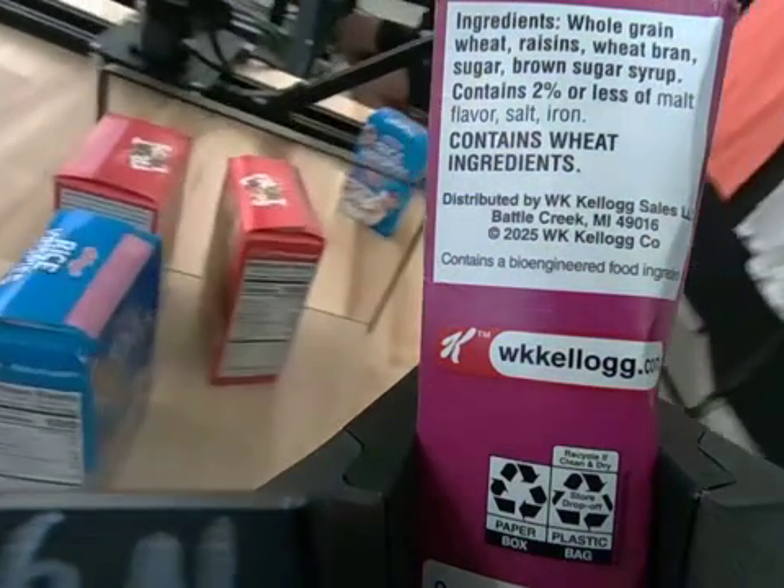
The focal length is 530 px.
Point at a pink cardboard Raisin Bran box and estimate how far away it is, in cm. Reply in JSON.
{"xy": [577, 82], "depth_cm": 6.7}
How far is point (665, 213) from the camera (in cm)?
6.9
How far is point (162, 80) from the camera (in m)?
0.618
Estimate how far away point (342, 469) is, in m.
0.063
